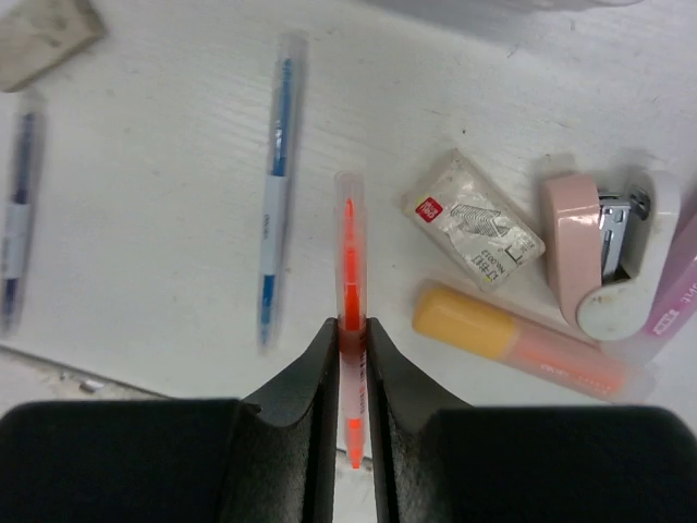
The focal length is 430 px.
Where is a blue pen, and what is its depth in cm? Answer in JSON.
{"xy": [291, 57], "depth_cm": 16.2}
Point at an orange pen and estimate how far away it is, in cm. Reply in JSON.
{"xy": [354, 337], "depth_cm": 13.3}
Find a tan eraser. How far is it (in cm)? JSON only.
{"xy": [41, 32], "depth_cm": 16.1}
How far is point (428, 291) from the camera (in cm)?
19.2
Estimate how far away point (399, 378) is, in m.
0.090
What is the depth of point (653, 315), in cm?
17.6
